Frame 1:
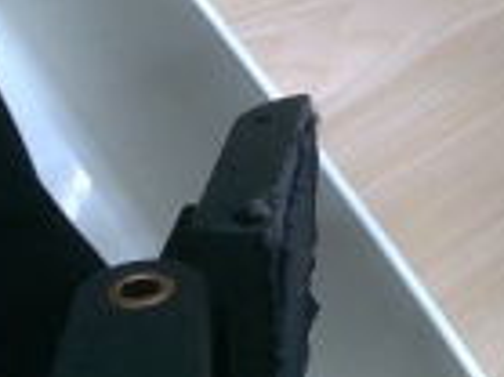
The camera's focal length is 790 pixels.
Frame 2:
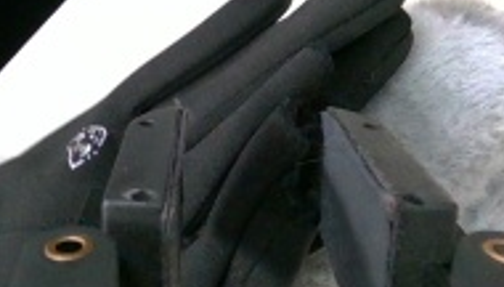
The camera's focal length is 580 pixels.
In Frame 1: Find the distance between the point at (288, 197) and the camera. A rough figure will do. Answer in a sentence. The camera is 88 millimetres from the point at (288, 197).
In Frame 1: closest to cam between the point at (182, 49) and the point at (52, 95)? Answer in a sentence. The point at (182, 49) is the nearer one.
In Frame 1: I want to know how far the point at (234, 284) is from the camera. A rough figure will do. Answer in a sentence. It's roughly 77 millimetres from the lens.
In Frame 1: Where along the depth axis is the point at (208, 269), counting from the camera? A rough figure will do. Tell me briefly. Estimated at 77 millimetres.
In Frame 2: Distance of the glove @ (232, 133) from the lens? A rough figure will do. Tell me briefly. About 148 millimetres from the camera.
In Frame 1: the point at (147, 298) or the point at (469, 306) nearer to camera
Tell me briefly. Going with the point at (147, 298).
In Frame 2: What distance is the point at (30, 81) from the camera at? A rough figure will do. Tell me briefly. Maybe 218 millimetres.
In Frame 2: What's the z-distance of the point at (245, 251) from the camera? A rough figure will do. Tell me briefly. Approximately 145 millimetres.
